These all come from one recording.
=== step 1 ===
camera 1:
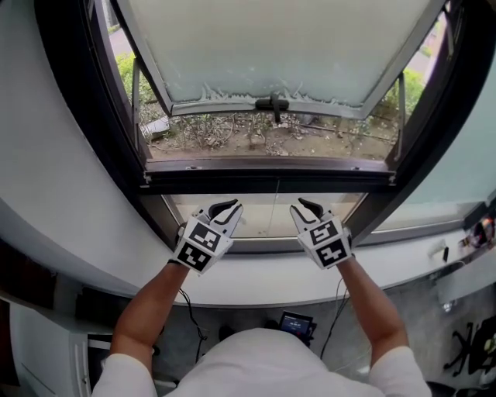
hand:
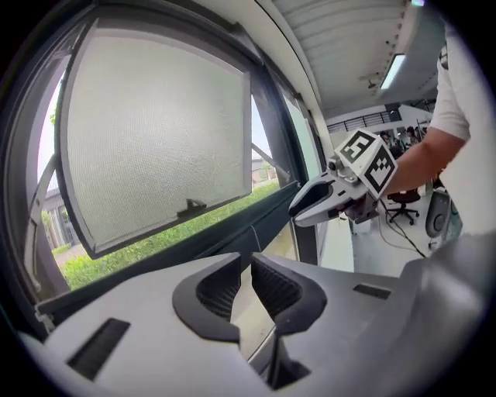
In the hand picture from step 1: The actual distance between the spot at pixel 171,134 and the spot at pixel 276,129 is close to 48.7 cm.
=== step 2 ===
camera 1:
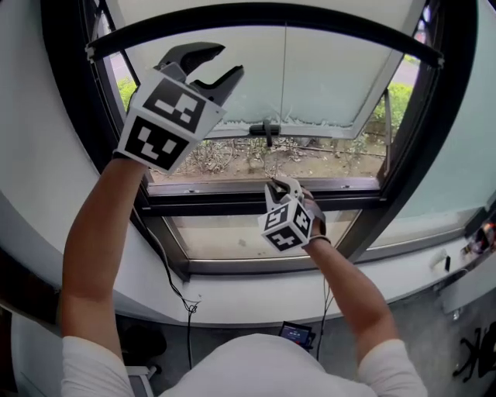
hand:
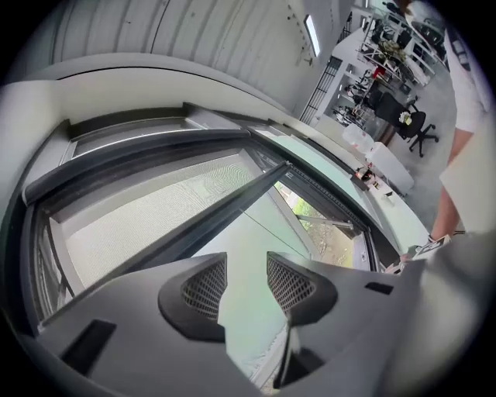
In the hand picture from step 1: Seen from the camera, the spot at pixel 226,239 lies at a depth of 19.5 cm.
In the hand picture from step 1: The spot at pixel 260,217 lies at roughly 27.2 cm from the camera.
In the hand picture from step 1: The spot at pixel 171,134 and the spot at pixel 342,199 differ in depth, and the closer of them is the spot at pixel 342,199.
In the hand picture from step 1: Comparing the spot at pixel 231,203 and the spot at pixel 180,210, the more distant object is the spot at pixel 231,203.
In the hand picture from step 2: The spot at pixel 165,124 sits 70.1 cm from the camera.
